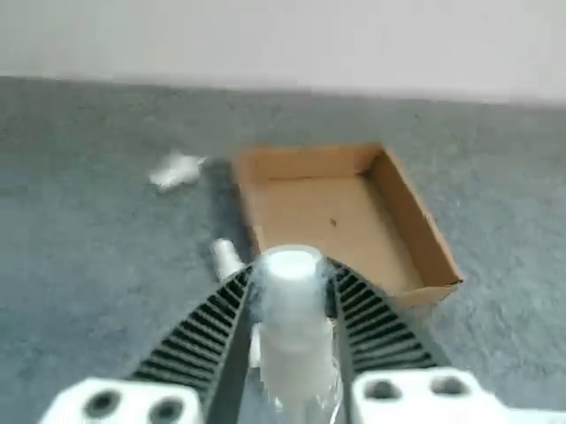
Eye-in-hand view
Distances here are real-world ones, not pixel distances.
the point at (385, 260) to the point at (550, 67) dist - 382 millimetres.
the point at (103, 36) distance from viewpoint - 411 millimetres.
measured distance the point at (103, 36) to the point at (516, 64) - 483 millimetres.
